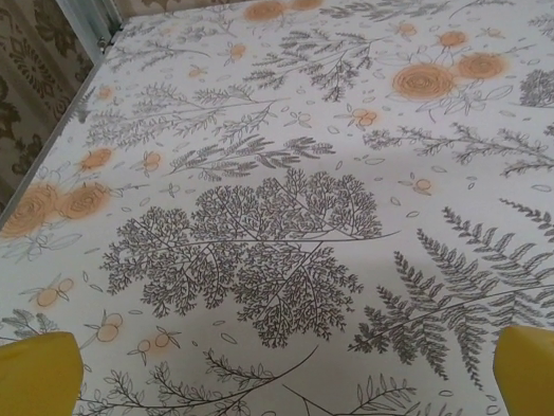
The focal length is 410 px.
> Checking: how far is the surface at <546, 80> from my camera right now?
10.3 inches.
> depth from camera for the surface at <285, 120>
11.1 inches.
> From this vantage point, how far off is the surface at <502, 123>?
9.7 inches.
> Guess how far the surface at <160, 186> is from the lens.
10.5 inches.
